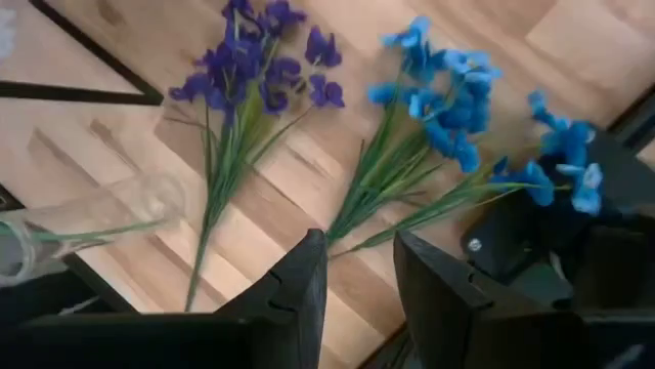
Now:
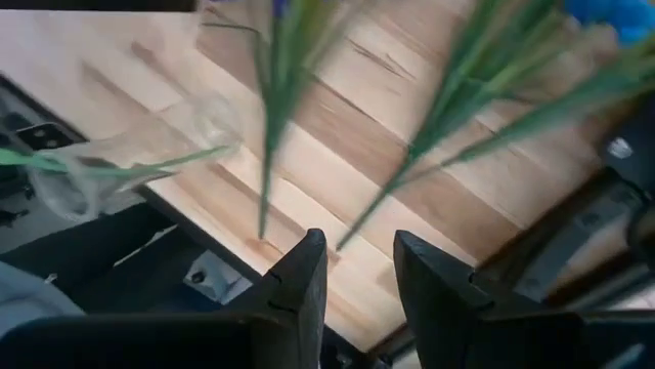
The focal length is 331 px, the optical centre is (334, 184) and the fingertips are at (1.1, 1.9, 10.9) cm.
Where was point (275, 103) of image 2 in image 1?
[219, 187]
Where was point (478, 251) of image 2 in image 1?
[384, 328]
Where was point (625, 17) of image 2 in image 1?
[464, 156]
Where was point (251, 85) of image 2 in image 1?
[200, 171]
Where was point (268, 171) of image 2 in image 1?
[203, 246]
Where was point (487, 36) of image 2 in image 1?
[384, 155]
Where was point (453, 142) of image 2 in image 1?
[362, 231]
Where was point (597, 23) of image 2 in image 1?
[450, 157]
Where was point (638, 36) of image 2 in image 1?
[471, 169]
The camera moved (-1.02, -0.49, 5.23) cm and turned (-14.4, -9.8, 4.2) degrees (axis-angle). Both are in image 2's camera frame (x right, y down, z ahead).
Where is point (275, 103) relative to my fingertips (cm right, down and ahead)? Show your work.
In image 1: (219, 187)
Lens distortion: small
Corrected for the turn = (219, 187) rotated by (14.4, 9.8, -4.2) degrees = (275, 110)
Disparity in y = 110 − 103 = 7 px, too small to triangulate
Depth ≈ 27.0 cm
Right of the camera = (x − centre x) × depth ÷ focal length = (275 − 334) × 27.0 ÷ 331 = -4.8 cm
Down from the camera = (y − centre y) × depth ÷ focal length = (103 − 184) × 27.0 ÷ 331 = -6.6 cm
From the fingertips = (right, down, depth) − fingertips = (-4.8, -6.6, 27.0) − (1.1, 1.9, 10.9) = (-5.9, -8.5, 16.1) cm
Between the fingers? no
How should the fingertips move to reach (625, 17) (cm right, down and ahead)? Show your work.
In image 1: (464, 156)
Lens distortion: small
Corrected for the turn = (464, 156) rotated by (14.4, 9.8, -4.2) degrees = (540, 48)
Disparity in x = 540 − 625 = -85 px
Pixels from centre = 540 − 334 = 206 px
Depth = (focal length × move right − pixels from centre × move ahead) ÷ disparity = (331 × (-1.02) − 206 × 5.23) ÷ (-85) = (-337.62 − 1077.38) ÷ (-85) = -1415 ÷ (-85) = 16.6 cm
Right of the camera ≈ 14.8 cm
Down from the camera ≈ -8.4 cm
From the fingertips = (right, down, depth) − fingertips = (14.8, -8.4, 16.6) − (1.1, 1.9, 10.9) = (13.7, -10.3, 5.7) cm
Between the fingers? no
